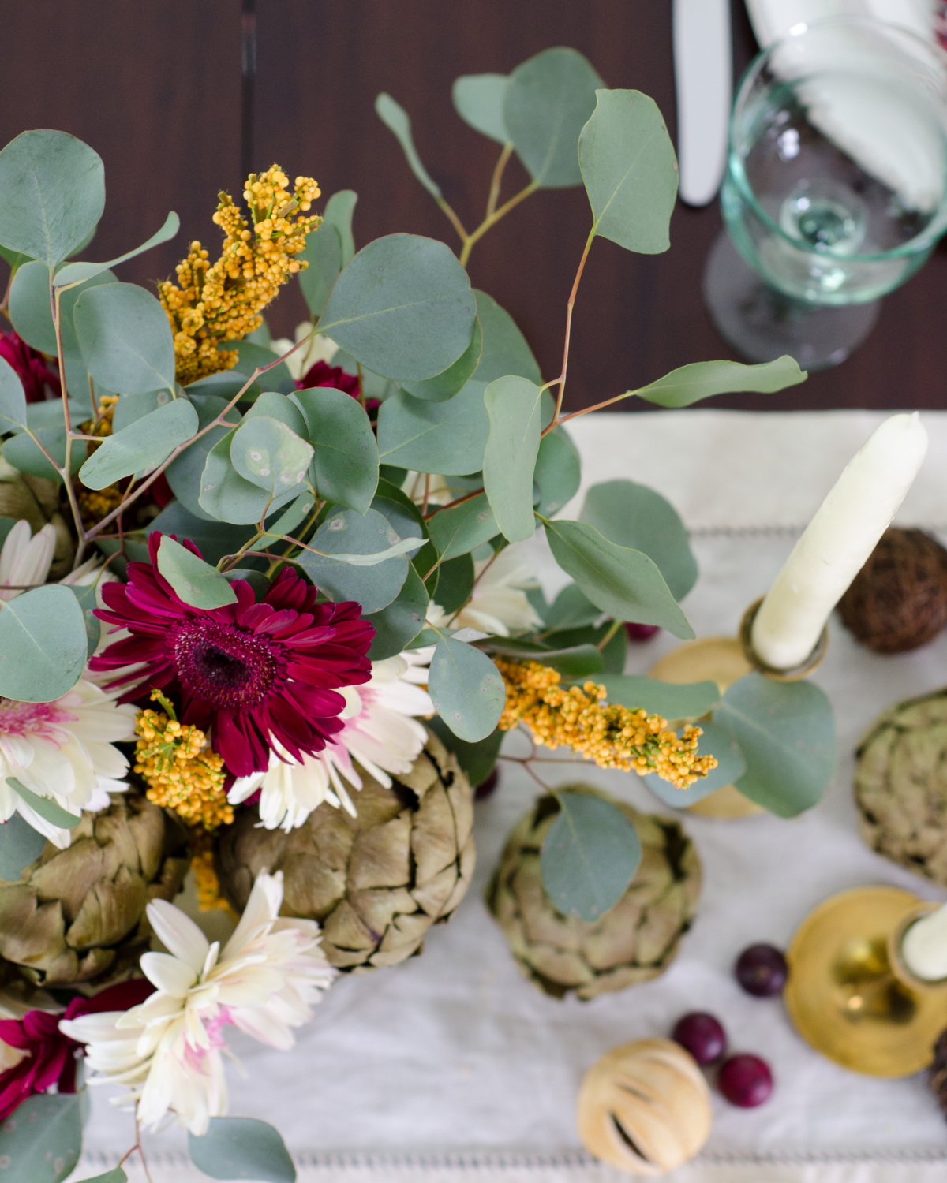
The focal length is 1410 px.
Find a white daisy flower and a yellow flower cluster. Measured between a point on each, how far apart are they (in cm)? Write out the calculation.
White daisy flower: pixel (206, 1007), depth ≈ 48.2 cm
Yellow flower cluster: pixel (598, 726), depth ≈ 47.4 cm
Offset in the image plane ≈ 16.4 cm
Depth offset = 48.2 - 47.4 = 0.8 cm
Total distance = √(offset in the image plane² + depth offset²) = √(16.4² + 0.8²) = 16.4 cm
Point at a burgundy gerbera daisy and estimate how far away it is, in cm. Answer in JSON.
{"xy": [241, 659], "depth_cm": 44.3}
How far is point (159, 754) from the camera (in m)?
0.447
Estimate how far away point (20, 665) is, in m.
0.426
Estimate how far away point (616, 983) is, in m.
0.693
